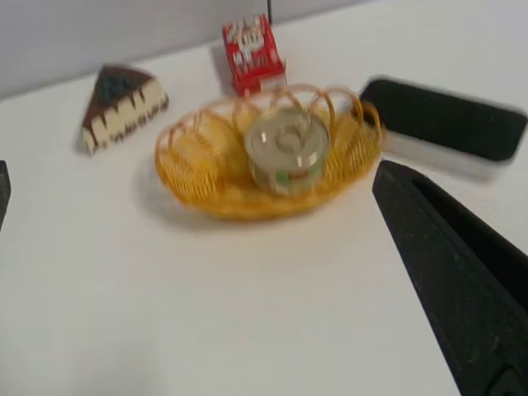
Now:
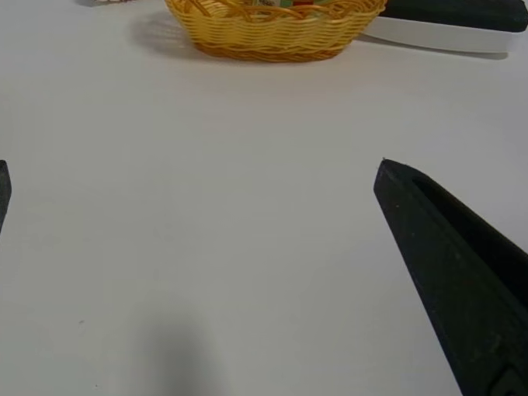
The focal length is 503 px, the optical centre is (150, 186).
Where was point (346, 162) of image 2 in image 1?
[360, 357]
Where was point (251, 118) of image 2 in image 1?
[266, 307]
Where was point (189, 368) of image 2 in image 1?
out of view
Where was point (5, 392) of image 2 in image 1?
out of view
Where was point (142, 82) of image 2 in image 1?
[158, 269]
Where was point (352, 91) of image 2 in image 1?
[357, 246]
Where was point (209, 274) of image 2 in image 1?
out of view
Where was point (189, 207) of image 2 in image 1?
out of view
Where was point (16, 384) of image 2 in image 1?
out of view
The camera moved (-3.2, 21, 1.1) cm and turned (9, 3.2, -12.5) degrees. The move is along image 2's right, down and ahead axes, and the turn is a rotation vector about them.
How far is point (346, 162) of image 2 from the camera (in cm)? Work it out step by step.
Same point in image 1: (360, 357)
Lens distortion: small
Corrected for the turn = (360, 357) rotated by (-9, -3.2, 12.5) degrees = (290, 488)
Disparity in y = 488 - 162 = 326 px
Pixels from centre = 488 - 186 = 302 px
Depth = (focal length * move down - pixels from centre * move ahead) / disparity = (503 * 21 - 302 * 1.1) / 326 = (10563 - 332.2) / 326 = 10230.8 / 326 = 31.4 cm
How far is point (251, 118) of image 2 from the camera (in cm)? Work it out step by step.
Same point in image 1: (266, 307)
Lens distortion: small
Corrected for the turn = (266, 307) rotated by (-9, -3.2, 12.5) degrees = (204, 413)
Disparity in y = 413 - 118 = 295 px
Pixels from centre = 413 - 186 = 227 px
Depth = (focal length * move down - pixels from centre * move ahead) / disparity = (503 * 21 - 227 * 1.1) / 295 = (10563 - 249.7) / 295 = 10313.3 / 295 = 35.0 cm
